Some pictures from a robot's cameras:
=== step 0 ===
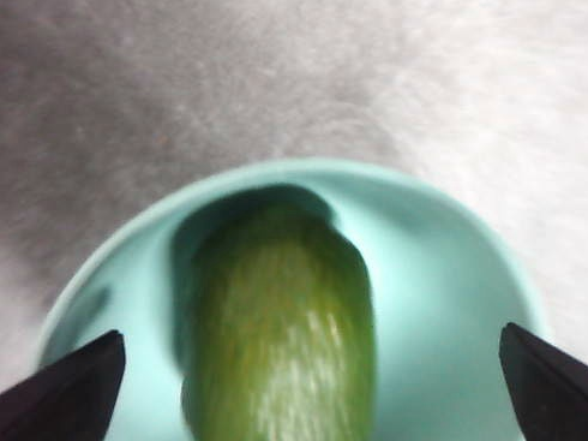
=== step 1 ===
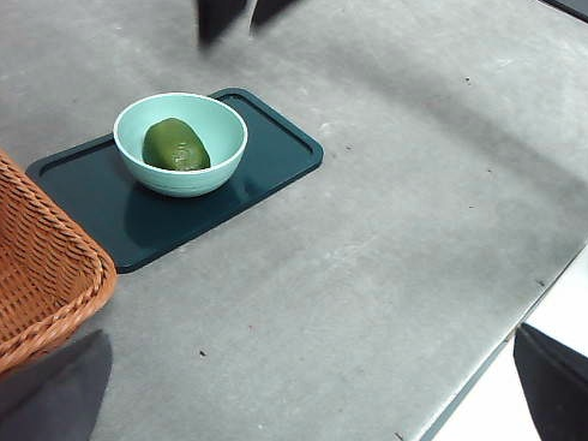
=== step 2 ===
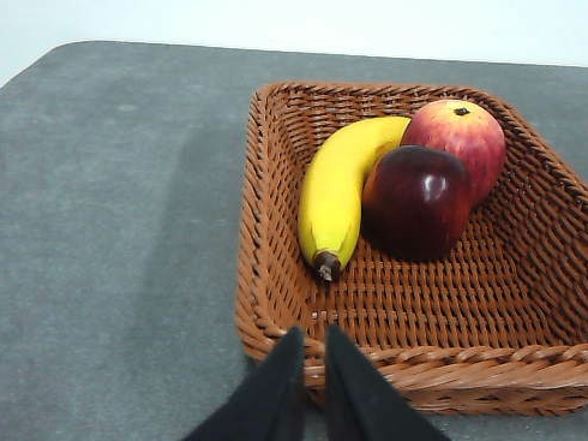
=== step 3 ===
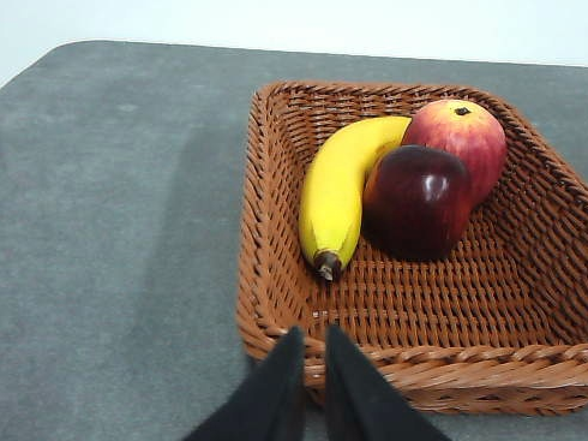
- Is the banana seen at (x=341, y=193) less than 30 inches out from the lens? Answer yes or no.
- Yes.
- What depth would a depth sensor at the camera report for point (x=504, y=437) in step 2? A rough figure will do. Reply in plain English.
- Roughly 10 inches.
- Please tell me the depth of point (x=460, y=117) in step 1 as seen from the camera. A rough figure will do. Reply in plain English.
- The depth is 28 inches.
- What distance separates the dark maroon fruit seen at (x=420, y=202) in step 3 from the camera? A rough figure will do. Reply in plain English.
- 12 inches from the camera.
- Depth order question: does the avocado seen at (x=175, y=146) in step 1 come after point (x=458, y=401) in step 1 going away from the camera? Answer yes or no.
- Yes.
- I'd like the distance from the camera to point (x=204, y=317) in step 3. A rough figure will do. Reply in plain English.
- It's 12 inches away.
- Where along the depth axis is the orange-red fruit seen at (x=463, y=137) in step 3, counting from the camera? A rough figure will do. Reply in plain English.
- Looks like 13 inches.
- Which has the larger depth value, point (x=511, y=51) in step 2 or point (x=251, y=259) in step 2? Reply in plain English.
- Farther: point (x=511, y=51) in step 2
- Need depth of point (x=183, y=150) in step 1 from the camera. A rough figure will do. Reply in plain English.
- 20 inches from the camera.
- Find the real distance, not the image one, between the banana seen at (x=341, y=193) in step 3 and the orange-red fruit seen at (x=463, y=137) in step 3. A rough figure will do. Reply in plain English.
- About 3 inches apart.
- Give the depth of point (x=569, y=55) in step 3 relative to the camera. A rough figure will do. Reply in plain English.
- It's 28 inches away.
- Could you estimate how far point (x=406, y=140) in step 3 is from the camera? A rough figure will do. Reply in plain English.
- 14 inches from the camera.
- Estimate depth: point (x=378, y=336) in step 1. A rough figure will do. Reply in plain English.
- Maybe 18 inches.
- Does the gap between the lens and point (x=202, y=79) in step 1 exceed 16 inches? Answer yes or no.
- Yes.
